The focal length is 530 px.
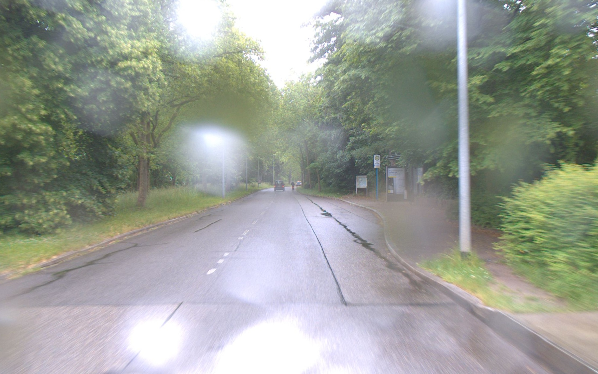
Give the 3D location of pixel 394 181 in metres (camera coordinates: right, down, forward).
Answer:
(6.64, -0.38, 36.43)

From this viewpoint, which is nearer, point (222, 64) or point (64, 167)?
point (64, 167)

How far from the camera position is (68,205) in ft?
54.4

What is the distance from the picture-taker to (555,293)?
21.8 feet

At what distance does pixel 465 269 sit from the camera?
811 centimetres

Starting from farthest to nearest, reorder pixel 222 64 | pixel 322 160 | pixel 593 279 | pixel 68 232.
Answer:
pixel 322 160, pixel 222 64, pixel 68 232, pixel 593 279

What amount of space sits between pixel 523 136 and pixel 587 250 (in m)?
4.30

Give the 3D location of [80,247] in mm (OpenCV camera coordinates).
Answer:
(-5146, 1365, 12474)

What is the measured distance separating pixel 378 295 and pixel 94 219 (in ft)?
43.5

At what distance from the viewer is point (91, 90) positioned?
1624 centimetres

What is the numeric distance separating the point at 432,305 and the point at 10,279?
23.1ft

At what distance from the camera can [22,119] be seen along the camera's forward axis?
14.6m

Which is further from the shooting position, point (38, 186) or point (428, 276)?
point (38, 186)

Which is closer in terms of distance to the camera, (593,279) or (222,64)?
(593,279)

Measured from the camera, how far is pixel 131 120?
17.4 meters

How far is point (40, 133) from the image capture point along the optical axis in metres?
14.7

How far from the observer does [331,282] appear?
8.47m

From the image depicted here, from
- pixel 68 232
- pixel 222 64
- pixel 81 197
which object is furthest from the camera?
pixel 222 64

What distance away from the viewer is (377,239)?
14.8 m

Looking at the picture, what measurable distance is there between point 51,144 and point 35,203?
6.52 feet

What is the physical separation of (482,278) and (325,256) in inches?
172

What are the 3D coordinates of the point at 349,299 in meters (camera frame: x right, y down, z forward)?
(0.69, 1.47, 7.20)

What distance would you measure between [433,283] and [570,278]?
228cm
